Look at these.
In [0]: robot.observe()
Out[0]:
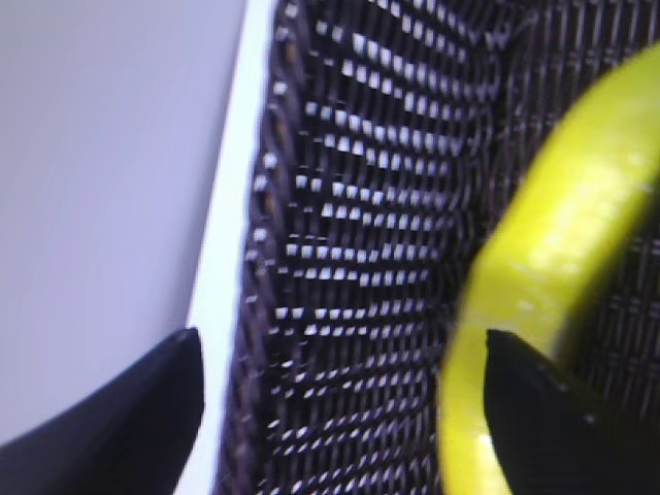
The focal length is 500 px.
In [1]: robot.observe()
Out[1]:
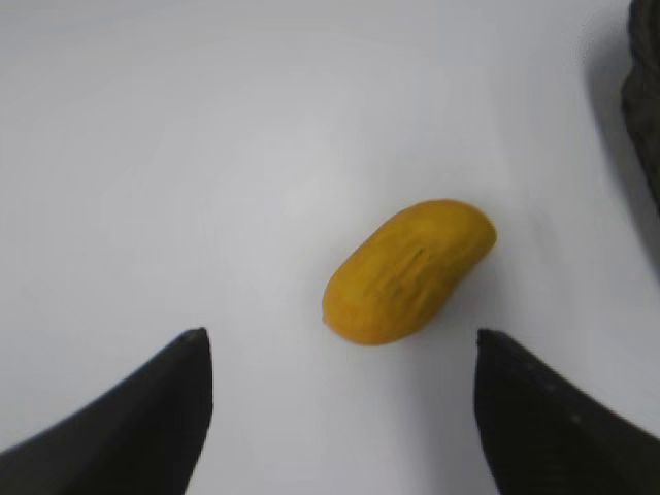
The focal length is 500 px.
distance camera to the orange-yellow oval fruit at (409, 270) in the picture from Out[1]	28.3 cm
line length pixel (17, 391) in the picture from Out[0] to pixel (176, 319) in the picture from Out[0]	12.1 cm
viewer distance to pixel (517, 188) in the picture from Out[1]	32.8 cm
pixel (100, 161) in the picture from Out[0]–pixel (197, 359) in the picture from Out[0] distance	25.2 cm
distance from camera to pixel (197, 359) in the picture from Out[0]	11.6 cm
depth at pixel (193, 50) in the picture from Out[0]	31.4 cm
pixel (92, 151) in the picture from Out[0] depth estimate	32.6 cm
